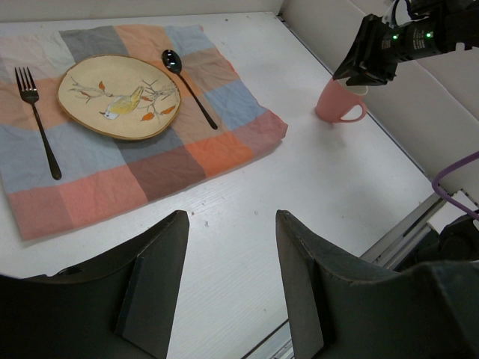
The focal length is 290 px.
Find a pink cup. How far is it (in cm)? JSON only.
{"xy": [338, 99], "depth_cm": 63.1}
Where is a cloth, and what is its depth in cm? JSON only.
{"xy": [114, 176], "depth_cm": 44.1}
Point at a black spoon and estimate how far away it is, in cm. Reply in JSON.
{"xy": [170, 57], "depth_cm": 59.4}
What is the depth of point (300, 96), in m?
0.716
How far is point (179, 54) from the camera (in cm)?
61.2
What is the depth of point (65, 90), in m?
0.476
